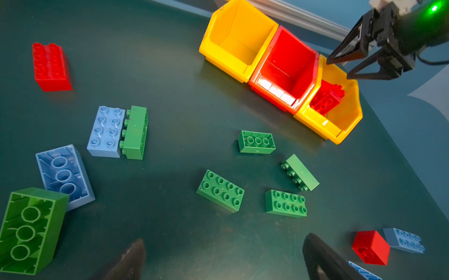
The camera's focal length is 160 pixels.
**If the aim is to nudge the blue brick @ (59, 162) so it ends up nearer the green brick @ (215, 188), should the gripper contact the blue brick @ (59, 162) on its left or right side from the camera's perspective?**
left

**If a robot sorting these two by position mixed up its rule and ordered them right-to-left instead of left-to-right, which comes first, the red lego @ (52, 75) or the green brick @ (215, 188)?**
the green brick

